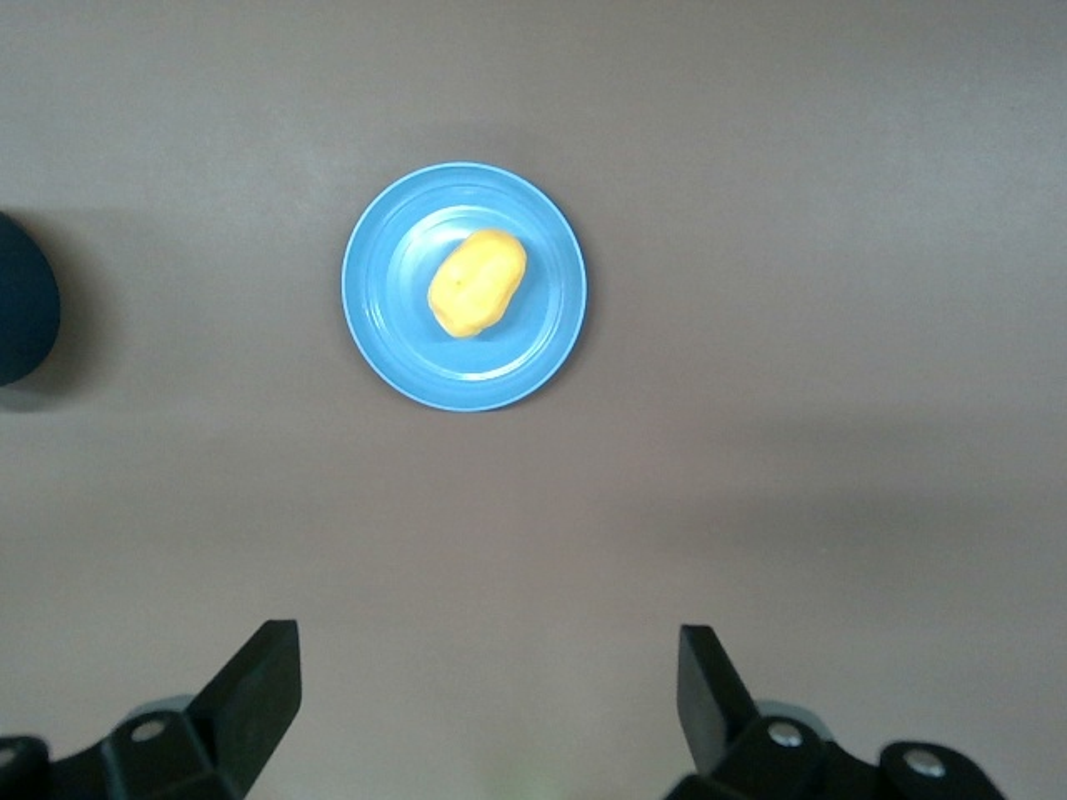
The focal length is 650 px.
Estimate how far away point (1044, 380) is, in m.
0.54
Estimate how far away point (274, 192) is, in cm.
53.9
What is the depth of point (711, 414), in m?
0.56
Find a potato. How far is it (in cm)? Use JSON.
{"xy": [479, 284], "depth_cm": 49.1}
